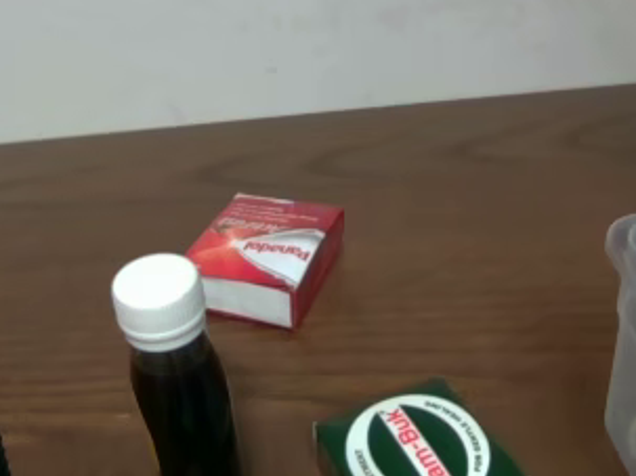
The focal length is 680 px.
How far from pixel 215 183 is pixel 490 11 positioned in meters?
0.28

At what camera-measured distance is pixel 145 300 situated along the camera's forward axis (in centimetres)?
21.9

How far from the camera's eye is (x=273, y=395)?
0.33 metres

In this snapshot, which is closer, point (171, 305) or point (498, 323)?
point (171, 305)

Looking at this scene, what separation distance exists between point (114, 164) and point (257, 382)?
0.29 meters

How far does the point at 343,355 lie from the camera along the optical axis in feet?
1.16

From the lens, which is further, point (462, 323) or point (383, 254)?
point (383, 254)

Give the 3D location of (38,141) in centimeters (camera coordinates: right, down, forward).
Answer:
(-25.1, -8.7, 60.7)

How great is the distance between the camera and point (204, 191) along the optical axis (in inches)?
20.02

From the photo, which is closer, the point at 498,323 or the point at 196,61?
the point at 498,323

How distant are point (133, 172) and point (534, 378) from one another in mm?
351

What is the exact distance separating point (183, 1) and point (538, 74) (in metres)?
0.32

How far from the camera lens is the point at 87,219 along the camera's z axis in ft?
1.60

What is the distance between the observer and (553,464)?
288 mm

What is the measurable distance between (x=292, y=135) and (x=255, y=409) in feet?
1.01

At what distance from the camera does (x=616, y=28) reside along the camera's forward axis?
0.58 m

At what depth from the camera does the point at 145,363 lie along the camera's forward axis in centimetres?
23.0

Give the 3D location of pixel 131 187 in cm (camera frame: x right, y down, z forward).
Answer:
(-14.4, -3.9, 52.3)

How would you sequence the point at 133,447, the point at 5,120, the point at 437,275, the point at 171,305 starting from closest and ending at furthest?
the point at 171,305
the point at 133,447
the point at 437,275
the point at 5,120

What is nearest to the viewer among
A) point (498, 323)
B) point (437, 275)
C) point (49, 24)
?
point (498, 323)

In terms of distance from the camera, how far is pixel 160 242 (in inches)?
17.86

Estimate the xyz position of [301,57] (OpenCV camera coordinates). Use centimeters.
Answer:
(-1.5, -15.5, 58.2)

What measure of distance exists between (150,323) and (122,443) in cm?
11.9
